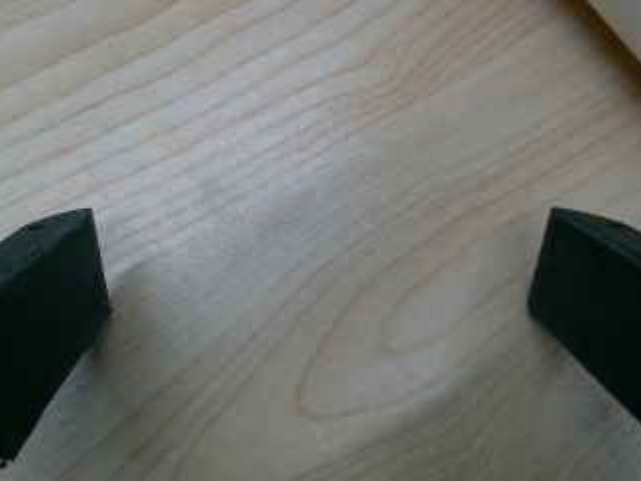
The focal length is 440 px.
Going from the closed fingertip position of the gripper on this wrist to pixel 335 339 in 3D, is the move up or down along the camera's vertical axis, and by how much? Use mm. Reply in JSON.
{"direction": "down", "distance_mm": 26}

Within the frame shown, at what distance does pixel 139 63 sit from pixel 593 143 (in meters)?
0.127

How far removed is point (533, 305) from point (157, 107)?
0.347ft

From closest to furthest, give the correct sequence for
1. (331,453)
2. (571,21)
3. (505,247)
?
(331,453) → (505,247) → (571,21)

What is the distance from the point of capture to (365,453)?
3.46 inches

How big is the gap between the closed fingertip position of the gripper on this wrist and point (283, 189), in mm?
11

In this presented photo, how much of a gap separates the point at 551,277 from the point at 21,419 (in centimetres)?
9.2

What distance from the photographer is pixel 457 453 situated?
89 mm

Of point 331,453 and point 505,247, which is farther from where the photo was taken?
point 505,247

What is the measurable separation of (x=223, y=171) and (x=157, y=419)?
60 millimetres

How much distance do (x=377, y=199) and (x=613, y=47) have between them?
0.300 feet

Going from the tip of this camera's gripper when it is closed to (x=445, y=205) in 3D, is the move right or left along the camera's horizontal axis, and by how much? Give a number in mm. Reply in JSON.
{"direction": "right", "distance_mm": 33}

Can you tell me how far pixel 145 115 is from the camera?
0.114 meters

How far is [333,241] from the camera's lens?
0.344 feet

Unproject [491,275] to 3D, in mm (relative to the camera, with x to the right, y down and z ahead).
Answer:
(40, 8, 105)

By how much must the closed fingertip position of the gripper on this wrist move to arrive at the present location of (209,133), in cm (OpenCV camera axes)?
(-2.7, -2.4, 0.5)

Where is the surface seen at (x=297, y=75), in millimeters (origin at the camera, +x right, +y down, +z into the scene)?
(-7, -47, 122)

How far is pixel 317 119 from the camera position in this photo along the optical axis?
0.385ft

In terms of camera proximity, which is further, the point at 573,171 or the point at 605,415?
the point at 573,171

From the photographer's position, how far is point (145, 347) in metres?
0.092

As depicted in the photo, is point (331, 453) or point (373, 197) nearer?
point (331, 453)

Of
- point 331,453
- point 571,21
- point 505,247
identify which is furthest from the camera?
point 571,21

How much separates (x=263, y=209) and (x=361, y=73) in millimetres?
51

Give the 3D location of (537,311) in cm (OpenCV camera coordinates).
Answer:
(4.8, 1.6, 9.9)

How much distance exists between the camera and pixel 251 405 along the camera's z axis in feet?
0.294

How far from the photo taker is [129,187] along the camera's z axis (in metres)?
0.106

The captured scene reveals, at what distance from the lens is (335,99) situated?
12.0cm
